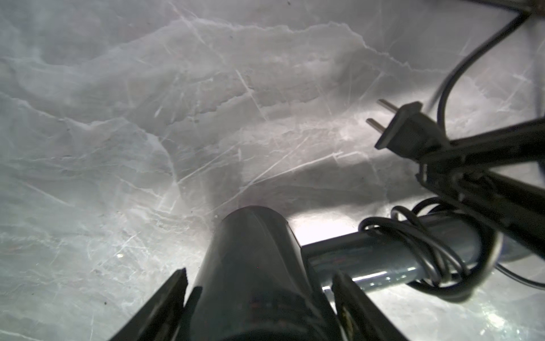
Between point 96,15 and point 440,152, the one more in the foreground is point 440,152.
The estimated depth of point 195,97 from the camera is 173 mm.
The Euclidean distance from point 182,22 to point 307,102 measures 130 mm.
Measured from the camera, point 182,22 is 169 mm away.
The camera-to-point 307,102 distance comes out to 173 mm.
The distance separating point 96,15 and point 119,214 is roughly 176 mm.
